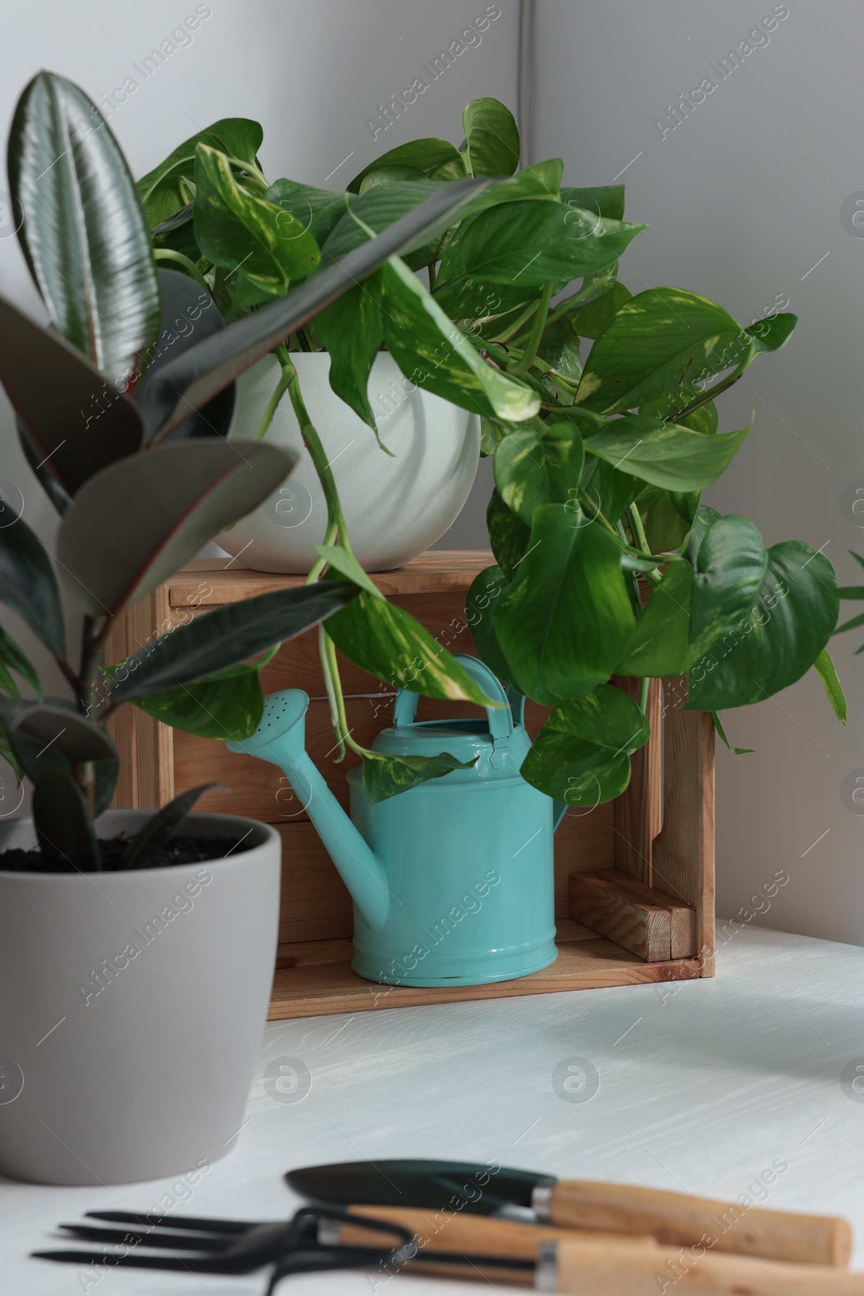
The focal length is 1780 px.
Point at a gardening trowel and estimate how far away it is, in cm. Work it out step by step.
Pixel: (580, 1207)
Opposite edges: (289, 1172), (849, 1242)
Apparent span = √((849 − 289)² + (1242 − 1172)²) = 564 px
Physical span ≈ 26.7 cm
Depth = focal length × physical span / apparent span = 1780 × 26.7 / 564 = 84.3 cm
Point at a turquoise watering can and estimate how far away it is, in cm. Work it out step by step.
Pixel: (434, 844)
Opposite edges: (297, 689), (522, 973)
Apparent span = √((522 − 297)² + (973 − 689)²) = 362 px
Physical span ≈ 23.0 cm
Depth = focal length × physical span / apparent span = 1780 × 23.0 / 362 = 113.1 cm
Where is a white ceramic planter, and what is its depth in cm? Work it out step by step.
Pixel: (359, 468)
Opposite edges: (216, 538), (478, 447)
Apparent span = √((478 − 216)² + (538 − 447)²) = 277 px
Physical span ≈ 17.0 cm
Depth = focal length × physical span / apparent span = 1780 × 17.0 / 277 = 109.2 cm
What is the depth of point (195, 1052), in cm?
87.2
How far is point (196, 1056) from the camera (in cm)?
87.3
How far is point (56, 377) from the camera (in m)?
0.815
